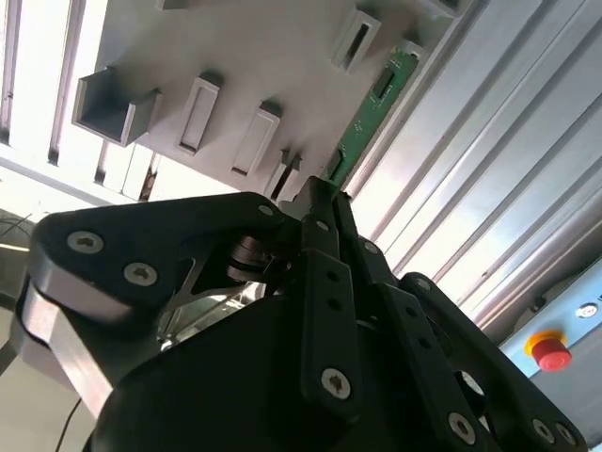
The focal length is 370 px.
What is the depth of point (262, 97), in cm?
27.0
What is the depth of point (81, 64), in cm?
27.1
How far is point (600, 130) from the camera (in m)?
0.28
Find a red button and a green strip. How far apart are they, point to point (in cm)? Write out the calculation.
Red button: pixel (552, 357), depth ≈ 32.7 cm
Green strip: pixel (402, 63), depth ≈ 14.9 cm
Difference in the image plane ≈ 25.9 cm
Depth difference = 32.7 - 14.9 = 17.8 cm
Straight-line distance = √(difference in the image plane² + depth difference²) = √(25.9² + 17.8²) = 31.4 cm
